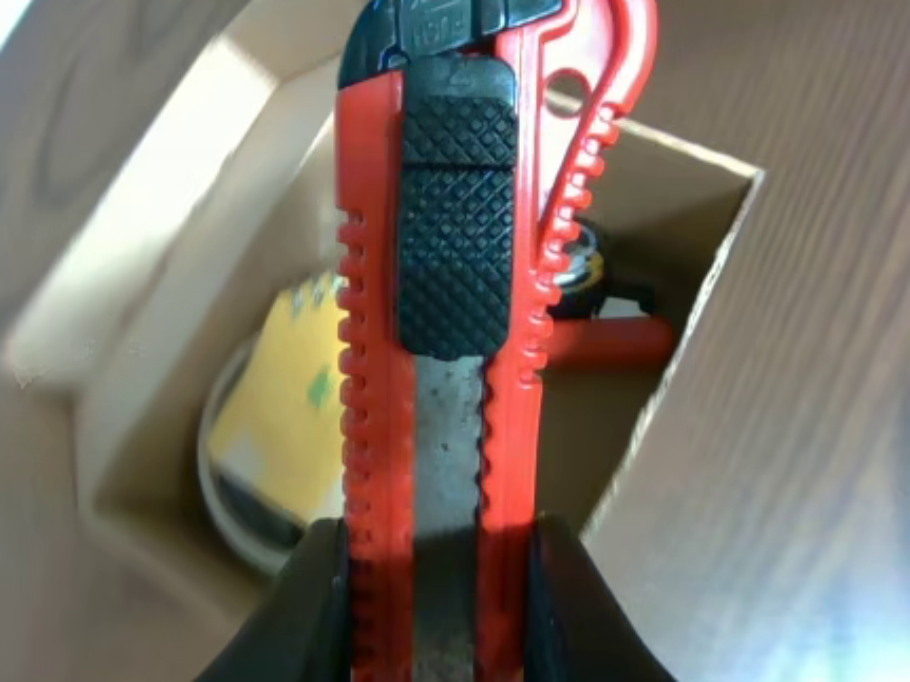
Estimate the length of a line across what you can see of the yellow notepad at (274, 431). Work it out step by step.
Actual span ≈ 6.9 cm
Endpoints: (274, 505), (276, 296)
Span in pixels = √((276 − 274)² + (505 − 296)²) = 209 px
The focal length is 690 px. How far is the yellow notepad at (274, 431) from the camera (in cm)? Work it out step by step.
Depth = focal length × actual span ÷ span in pixels = 690 × 6.9 ÷ 209 = 22.8 cm
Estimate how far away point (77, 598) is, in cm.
31.3
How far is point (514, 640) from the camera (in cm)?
7.4
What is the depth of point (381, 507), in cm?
8.0
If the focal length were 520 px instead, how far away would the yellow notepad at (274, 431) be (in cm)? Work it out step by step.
Depth = focal length × actual span ÷ span in pixels = 520 × 6.9 ÷ 209 = 17.2 cm
